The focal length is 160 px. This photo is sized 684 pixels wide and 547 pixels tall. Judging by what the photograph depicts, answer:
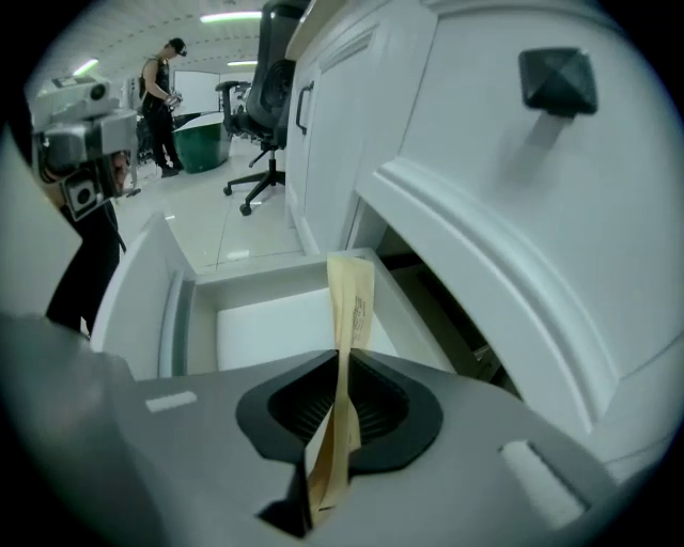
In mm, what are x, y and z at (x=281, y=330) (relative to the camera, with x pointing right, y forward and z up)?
(-75, 184, -72)

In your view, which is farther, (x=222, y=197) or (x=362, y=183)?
(x=222, y=197)

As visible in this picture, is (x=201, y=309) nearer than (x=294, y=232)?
Yes

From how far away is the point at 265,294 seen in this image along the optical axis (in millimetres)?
195

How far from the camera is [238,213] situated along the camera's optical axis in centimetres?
85.0

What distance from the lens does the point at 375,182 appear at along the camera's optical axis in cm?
13.2

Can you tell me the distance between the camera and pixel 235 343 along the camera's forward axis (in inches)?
6.38

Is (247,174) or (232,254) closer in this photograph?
(232,254)

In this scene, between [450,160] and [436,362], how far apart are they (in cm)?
17.5

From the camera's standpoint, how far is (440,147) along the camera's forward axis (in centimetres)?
7.0

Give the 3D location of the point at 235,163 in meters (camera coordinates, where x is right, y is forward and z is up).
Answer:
(-1.227, 1.432, 1.236)

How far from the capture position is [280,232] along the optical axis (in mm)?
782

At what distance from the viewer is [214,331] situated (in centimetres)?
16.0

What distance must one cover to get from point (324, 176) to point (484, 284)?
272mm

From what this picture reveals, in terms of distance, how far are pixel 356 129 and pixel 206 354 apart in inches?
11.34

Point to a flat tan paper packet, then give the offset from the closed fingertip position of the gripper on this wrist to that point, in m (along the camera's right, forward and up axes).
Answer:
(351, 305), offset (0.013, 0.011, 0.028)

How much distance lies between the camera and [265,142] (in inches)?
31.15
